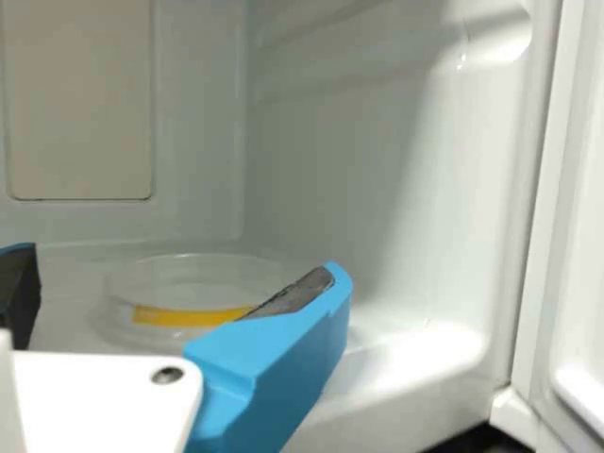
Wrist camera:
> camera to point column 0, row 126 distance pls
(in mm) Answer in JSON.
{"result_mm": 281}
